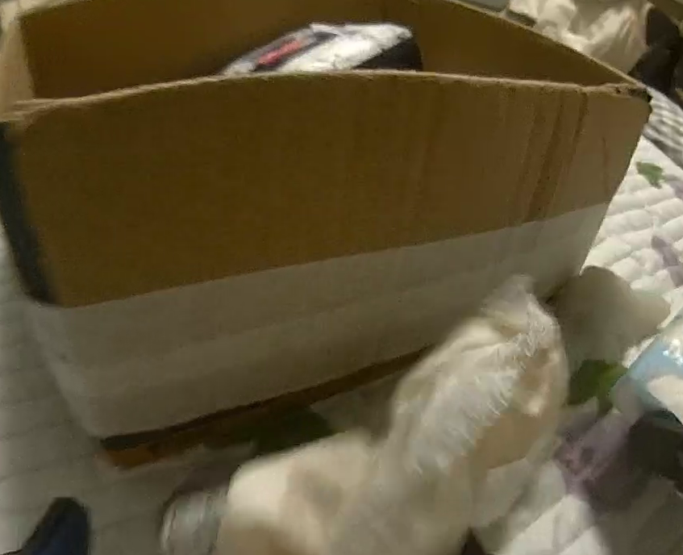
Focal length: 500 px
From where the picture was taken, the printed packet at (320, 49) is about 8 inches away.
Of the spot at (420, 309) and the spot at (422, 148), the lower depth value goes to the spot at (422, 148).
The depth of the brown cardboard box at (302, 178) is 4 inches.
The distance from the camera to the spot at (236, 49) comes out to 10 inches.
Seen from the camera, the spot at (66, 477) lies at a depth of 5 inches.
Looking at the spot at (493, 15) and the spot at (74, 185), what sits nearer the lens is the spot at (74, 185).
